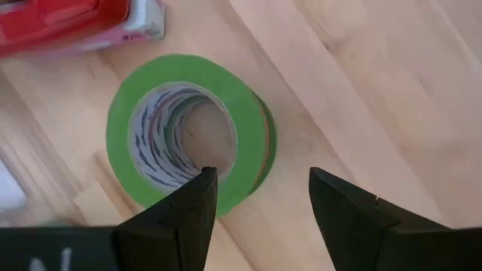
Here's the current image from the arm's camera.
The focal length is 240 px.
Q1. What's the camera depth reading for the tape located at x=179, y=82?
A1. roughly 16.4 cm

Q2. lateral offset of the tape located at x=179, y=82 from the gripper fingers?
A2. left 5.3 cm

Q3. How much should the hand move up or down, in its own frame, to line up with the tape located at x=179, y=82?
A3. up 3.5 cm

